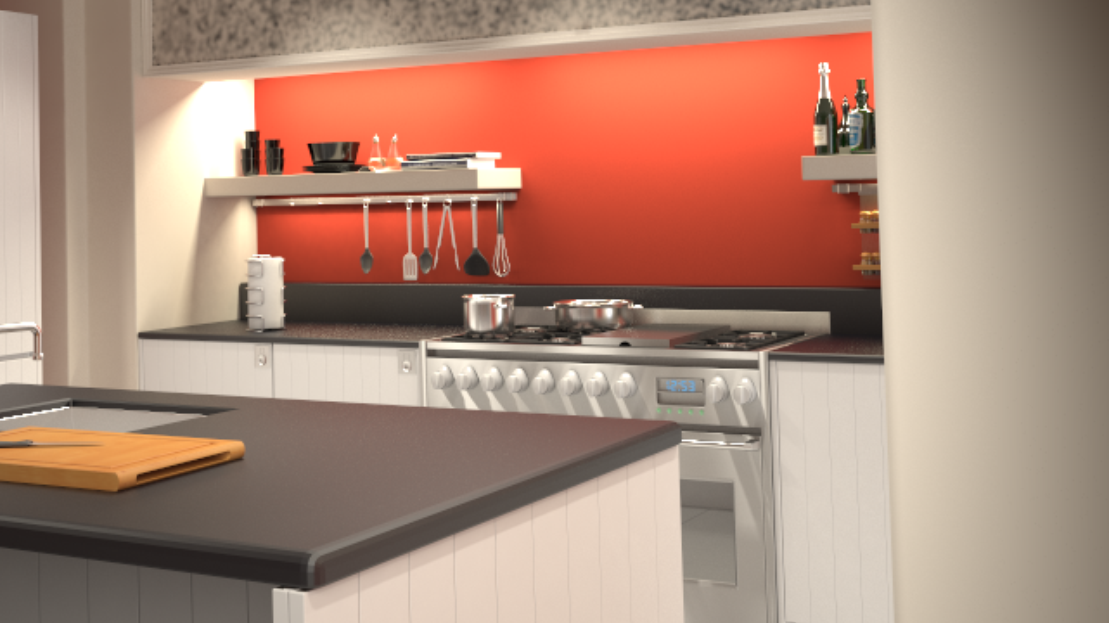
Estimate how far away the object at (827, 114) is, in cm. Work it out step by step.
Edge pixels: (825, 62), (825, 155)
True size ≈ 32.8 cm
Apparent size = 155 - 62 = 93 px
Focal length ≈ 1530 px
Depth = focal length · true size / apparent size = 1530 · 32.8 / 93 = 539.6 cm
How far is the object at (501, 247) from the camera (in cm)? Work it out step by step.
Edge pixels: (501, 200), (501, 277)
True size ≈ 31.8 cm
Apparent size = 277 - 200 = 77 px
Depth = focal length · true size / apparent size = 1530 · 31.8 / 77 = 631.9 cm
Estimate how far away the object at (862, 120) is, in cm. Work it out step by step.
Edge pixels: (863, 78), (860, 152)
True size ≈ 26.1 cm
Apparent size = √((863 - 860)² + (152 - 78)²) = 74 px
Depth = focal length · true size / apparent size = 1530 · 26.1 / 74 = 539.6 cm
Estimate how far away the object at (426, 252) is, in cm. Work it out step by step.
Edge pixels: (422, 200), (428, 272)
True size ≈ 30.7 cm
Apparent size = √((428 - 422)² + (272 - 200)²) = 72 px
Depth = focal length · true size / apparent size = 1530 · 30.7 / 72 = 652.4 cm
